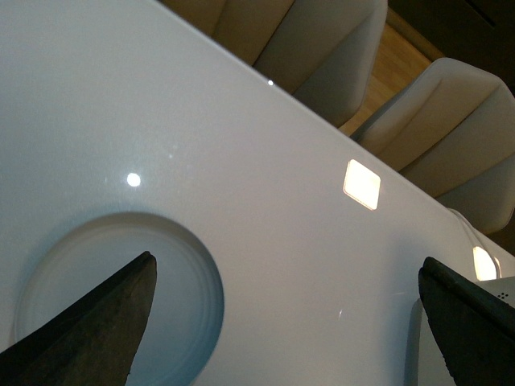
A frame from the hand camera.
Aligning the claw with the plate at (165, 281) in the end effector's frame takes 11.3 centimeters to the left and 19.6 centimeters down.
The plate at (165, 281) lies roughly 29.7 centimeters from the fingertips.
